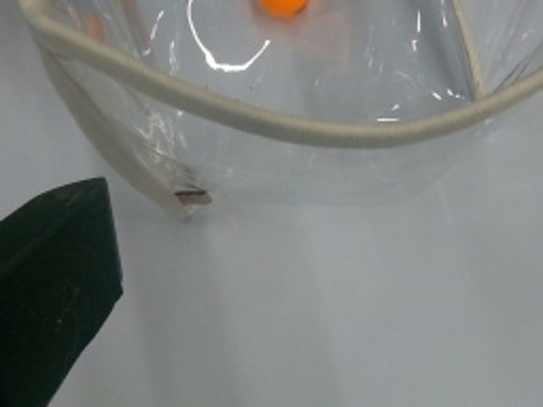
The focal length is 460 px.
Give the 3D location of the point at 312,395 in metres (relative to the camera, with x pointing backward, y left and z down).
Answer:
(-0.295, -0.027, 0.124)

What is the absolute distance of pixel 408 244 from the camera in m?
0.304

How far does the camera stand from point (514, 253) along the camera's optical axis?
0.983ft

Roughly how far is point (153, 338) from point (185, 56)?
195mm

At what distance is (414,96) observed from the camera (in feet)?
1.041

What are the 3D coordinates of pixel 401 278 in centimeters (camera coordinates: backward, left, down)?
(-30.2, -8.7, 5.0)

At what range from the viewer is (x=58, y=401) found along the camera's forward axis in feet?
0.994

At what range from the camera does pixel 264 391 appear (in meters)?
0.297

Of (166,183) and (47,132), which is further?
(47,132)

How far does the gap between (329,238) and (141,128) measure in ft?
0.486

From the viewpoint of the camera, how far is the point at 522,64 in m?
0.313

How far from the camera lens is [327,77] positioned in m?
0.323

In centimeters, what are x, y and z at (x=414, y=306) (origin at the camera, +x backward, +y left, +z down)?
(-29.9, -9.5, 6.8)

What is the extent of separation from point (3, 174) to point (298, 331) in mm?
226

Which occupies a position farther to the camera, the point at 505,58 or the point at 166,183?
the point at 505,58

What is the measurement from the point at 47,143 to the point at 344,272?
0.727 ft

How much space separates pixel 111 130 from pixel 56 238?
0.102 metres

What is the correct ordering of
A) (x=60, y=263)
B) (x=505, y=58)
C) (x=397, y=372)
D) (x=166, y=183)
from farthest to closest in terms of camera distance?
1. (x=505, y=58)
2. (x=397, y=372)
3. (x=166, y=183)
4. (x=60, y=263)

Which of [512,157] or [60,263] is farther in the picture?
[512,157]

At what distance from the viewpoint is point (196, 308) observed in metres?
0.307

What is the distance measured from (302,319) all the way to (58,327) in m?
0.243

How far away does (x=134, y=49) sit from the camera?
328mm

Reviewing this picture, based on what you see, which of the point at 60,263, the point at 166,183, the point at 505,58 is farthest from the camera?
the point at 505,58
